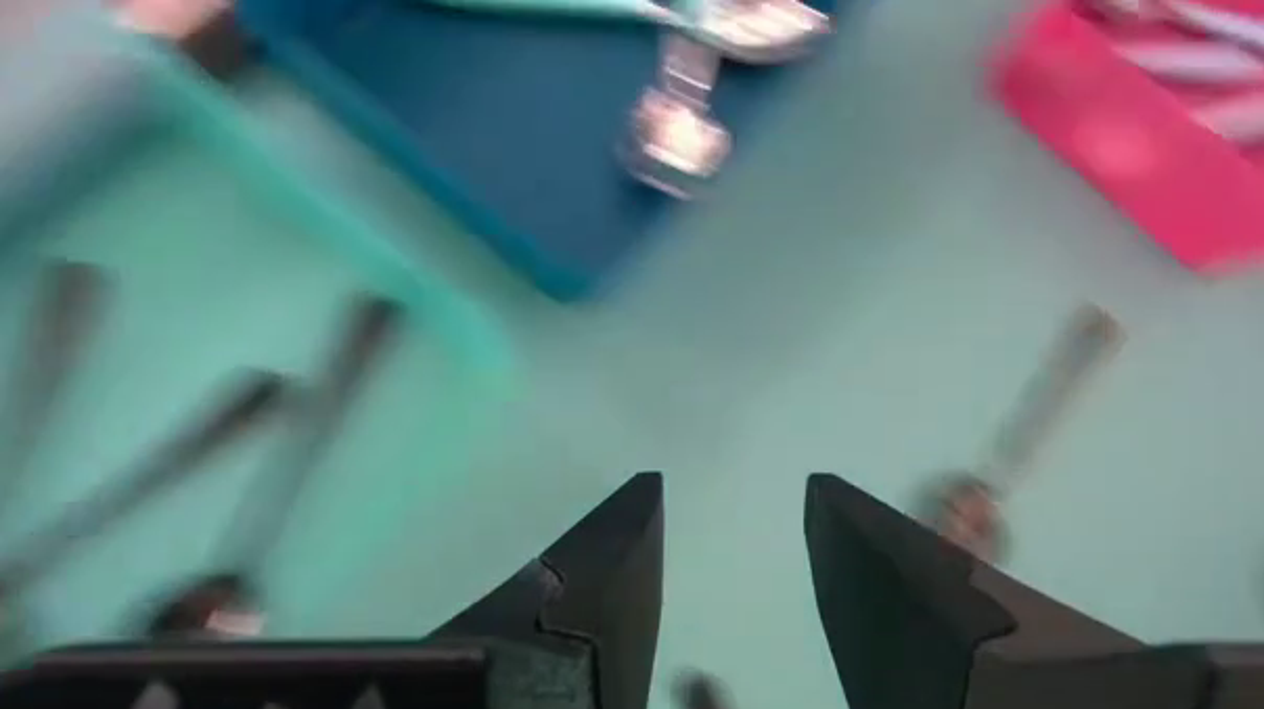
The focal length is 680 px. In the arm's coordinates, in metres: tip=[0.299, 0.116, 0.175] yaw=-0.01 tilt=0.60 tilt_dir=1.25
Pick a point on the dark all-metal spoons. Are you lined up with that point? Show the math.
Dark all-metal spoons: pixel (254, 419)
Spot straight below the gripper: (611, 521)
Gap right in the picture ≈ -0.141 m
Gap up in the picture ≈ 0.038 m
Picture right, in the arm's axes = (cos(yaw), sin(yaw)) = (cos(-0.01), sin(-0.01)) = (1.000, -0.010)
Picture up, in the arm's axes = (-sin(yaw), cos(yaw)) = (0.010, 1.000)
Move = gap right · picture right + gap up · picture up = -0.141 · (1.000, -0.010) + 0.038 · (0.010, 1.000) = (-0.141, 0.039) m
Goal = tip + move = (0.299, 0.116) + (-0.141, 0.039) = (0.158, 0.155) m
Length of the move = √((-0.141)² + 0.039²) = 0.146 m
Lined up (within 0.02 m)? 0.146 ≥ 0.02, so no
